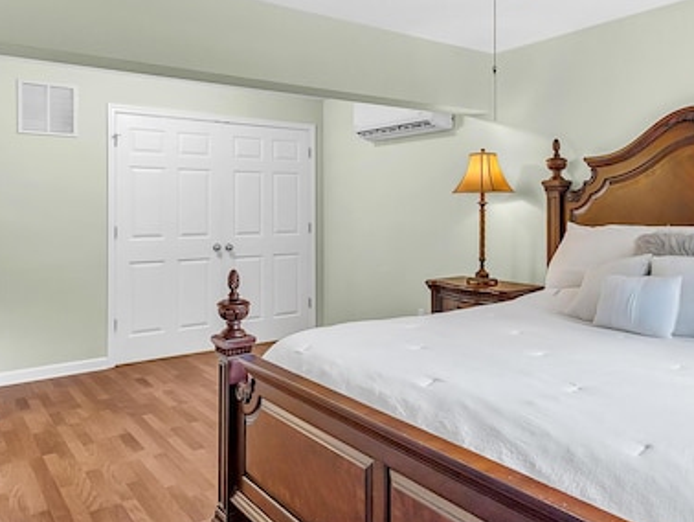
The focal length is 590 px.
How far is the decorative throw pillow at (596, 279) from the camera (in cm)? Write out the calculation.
Edge pixels: (573, 317), (647, 254)
True size ≈ 41.7 cm
Size in pixels = √((647 − 573)² + (317 − 254)²) = 97 px
Distance = focal length × true size ÷ size in pixels = 590 × 41.7 ÷ 97 = 253.6 cm
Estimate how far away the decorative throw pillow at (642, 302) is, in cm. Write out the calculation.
Edge pixels: (596, 306), (679, 306)
True size ≈ 32.0 cm
Size in pixels = 679 − 596 = 83 px
Distance = focal length × true size ÷ size in pixels = 590 × 32.0 ÷ 83 = 227.5 cm
